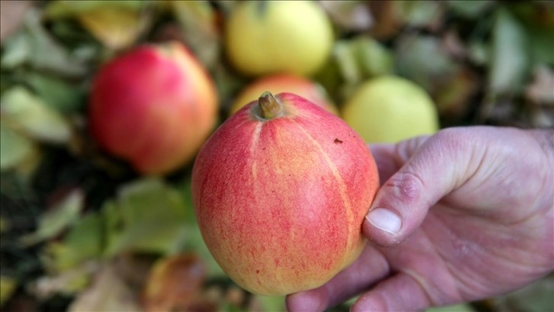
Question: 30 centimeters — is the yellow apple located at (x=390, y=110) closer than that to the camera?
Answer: no

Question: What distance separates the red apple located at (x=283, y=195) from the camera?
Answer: 35.4 centimeters

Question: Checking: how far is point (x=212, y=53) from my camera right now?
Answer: 63.2 centimeters

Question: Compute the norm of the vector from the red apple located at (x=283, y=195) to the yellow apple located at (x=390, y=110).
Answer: 25.2 centimeters

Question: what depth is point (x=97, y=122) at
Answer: 57.0 centimeters

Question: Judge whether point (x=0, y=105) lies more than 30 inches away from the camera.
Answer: no

